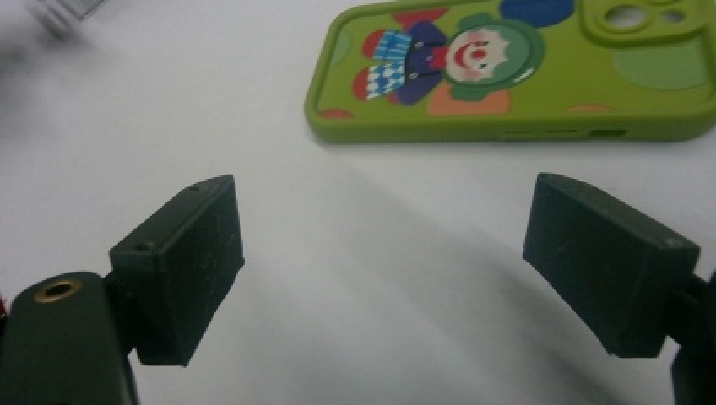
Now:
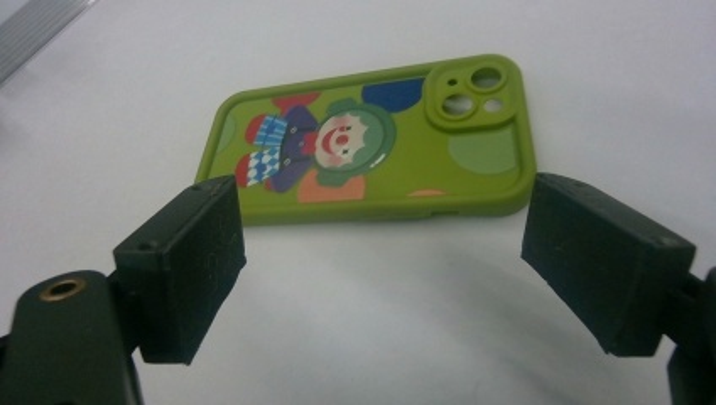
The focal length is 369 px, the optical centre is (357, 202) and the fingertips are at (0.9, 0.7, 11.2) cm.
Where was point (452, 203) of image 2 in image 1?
[621, 119]
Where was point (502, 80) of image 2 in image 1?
out of view
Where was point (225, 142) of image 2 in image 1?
[339, 56]
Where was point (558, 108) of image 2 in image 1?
out of view
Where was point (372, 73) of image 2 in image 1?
out of view
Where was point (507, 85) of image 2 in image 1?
out of view
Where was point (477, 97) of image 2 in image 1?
[650, 7]
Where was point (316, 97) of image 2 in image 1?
[444, 12]
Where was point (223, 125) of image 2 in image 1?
[336, 40]
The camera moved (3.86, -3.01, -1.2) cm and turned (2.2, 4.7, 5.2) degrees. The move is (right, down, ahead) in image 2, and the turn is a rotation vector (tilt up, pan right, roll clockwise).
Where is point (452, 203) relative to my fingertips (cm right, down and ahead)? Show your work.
Same point in image 1: (621, 119)
Lens distortion: small
With the camera's turn undone = (621, 119) rotated by (-2.2, -4.7, -5.2) degrees = (568, 117)
Disparity in x = 568 - 452 = 116 px
Pixels from centre = 568 - 357 = 211 px
Depth = (focal length * move right - pixels from centre * move ahead) / disparity = (369 * 3.86 - 211 * (-1.2)) / 116 = (1424.34 - (-253.2)) / 116 = 1677.54 / 116 = 14.5 cm
Right of the camera = (x - centre x) * depth / focal length = (452 - 357) * 14.5 / 369 = 3.7 cm
Down from the camera = (y - centre y) * depth / focal length = (203 - 202) * 14.5 / 369 = 0.0 cm
Offset = (right, down, depth) - fingertips = (3.7, 0.0, 14.5) - (0.9, 0.7, 11.2) = (2.8, -0.7, 3.3) cm
Between the fingers? no
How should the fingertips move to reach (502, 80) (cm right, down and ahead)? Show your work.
Same point in image 1: out of view, so can't triangulate
Depth ~ 15.9 cm
Right of the camera = (x - centre x) * depth / focal length = (502 - 357) * 15.9 / 369 = 6.2 cm
Down from the camera = (y - centre y) * depth / focal length = (80 - 202) * 15.9 / 369 = -5.3 cm
Offset = (right, down, depth) - fingertips = (6.2, -5.3, 15.9) - (0.9, 0.7, 11.2) = (5.3, -6.0, 4.7) cm
Between the fingers? no
